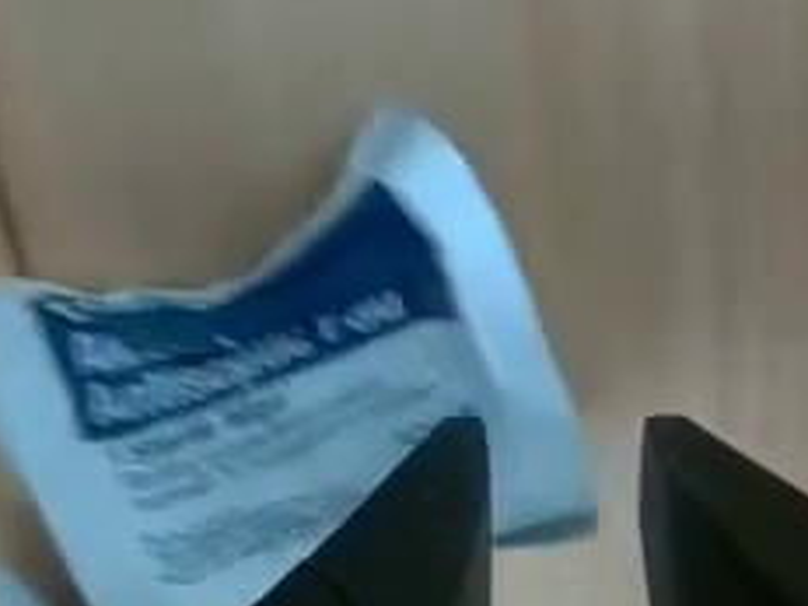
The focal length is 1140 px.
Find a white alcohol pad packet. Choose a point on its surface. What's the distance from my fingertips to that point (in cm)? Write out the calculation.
Where the fingertips would meet: pixel (594, 474), depth ≈ 10.9 cm
White alcohol pad packet: pixel (201, 415), depth ≈ 10.6 cm
Ahead = object depth - fingertip depth = 10.6 - 10.9 = -0.3 cm
Right of the fingertips ≈ -3.7 cm
Down from the fingertips ≈ -0.6 cm
Distance = √(ahead² + right² + down²) = √((-0.3)² + (-3.7)² + (-0.6)²) = 3.8 cm
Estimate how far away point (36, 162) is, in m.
0.11
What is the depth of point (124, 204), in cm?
10.8
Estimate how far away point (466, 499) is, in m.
0.09
